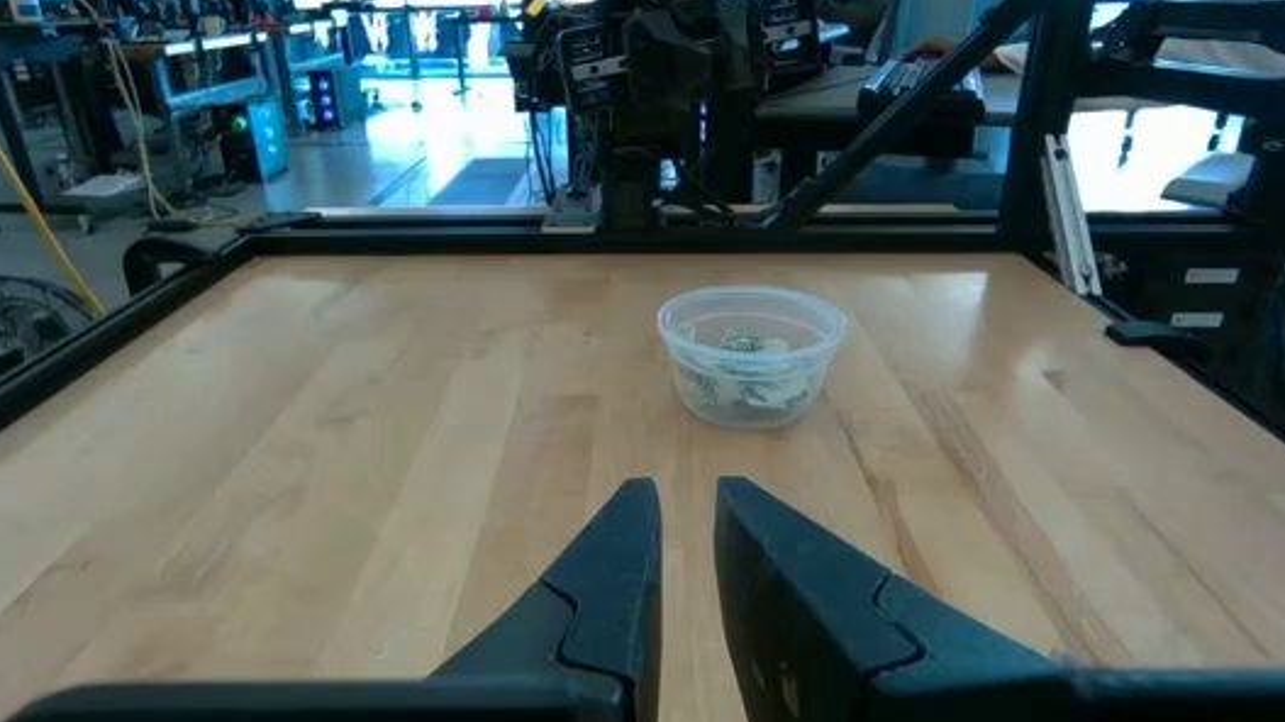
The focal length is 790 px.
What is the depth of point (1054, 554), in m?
0.34
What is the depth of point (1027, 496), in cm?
38.2
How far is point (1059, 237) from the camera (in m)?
0.67
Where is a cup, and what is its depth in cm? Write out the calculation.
Pixel: (749, 357)
Endpoints: (669, 357), (835, 357)
Size in pixels = 835 - 669 = 166 px
Actual size ≈ 8.9 cm
Depth = focal length × actual size / size in pixels = 790 × 8.9 / 166 = 42.4 cm
